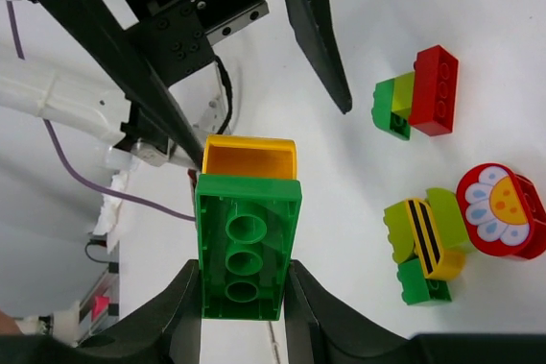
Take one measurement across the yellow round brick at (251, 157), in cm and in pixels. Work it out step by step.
Actual span ≈ 3.2 cm
Edge pixels: (204, 154), (295, 160)
Span in pixels = √((295 - 204)² + (160 - 154)²) = 91 px
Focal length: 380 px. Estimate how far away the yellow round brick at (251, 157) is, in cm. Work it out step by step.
Distance = focal length × actual span / span in pixels = 380 × 3.2 / 91 = 13.4 cm
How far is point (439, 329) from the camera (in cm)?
28.6
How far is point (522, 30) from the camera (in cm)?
27.6
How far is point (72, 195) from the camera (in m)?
1.190
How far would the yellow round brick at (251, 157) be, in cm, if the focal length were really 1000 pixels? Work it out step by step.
Distance = focal length × actual span / span in pixels = 1000 × 3.2 / 91 = 35.2 cm
